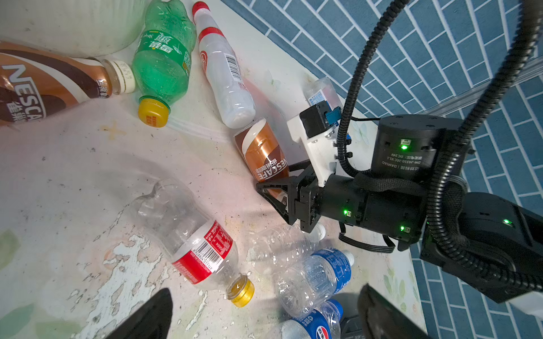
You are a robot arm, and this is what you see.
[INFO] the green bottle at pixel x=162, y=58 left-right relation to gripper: Left
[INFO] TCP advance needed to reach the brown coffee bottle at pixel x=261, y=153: 19.6 cm
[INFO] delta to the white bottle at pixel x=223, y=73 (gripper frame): 5.6 cm left / 10.0 cm up / 25.8 cm forward
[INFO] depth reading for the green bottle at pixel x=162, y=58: 21.6 cm
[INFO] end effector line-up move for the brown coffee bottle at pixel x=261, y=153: 0.1 cm left / 0.5 cm up
